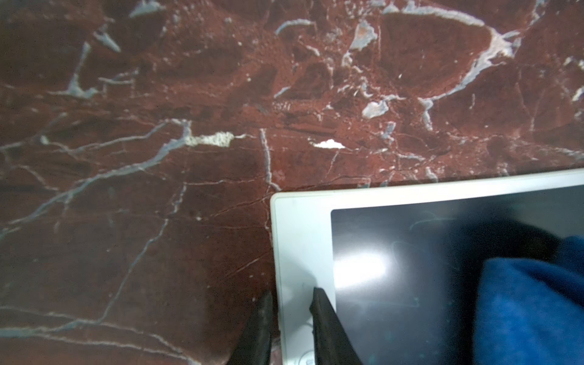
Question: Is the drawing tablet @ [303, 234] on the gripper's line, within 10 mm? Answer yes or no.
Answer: no

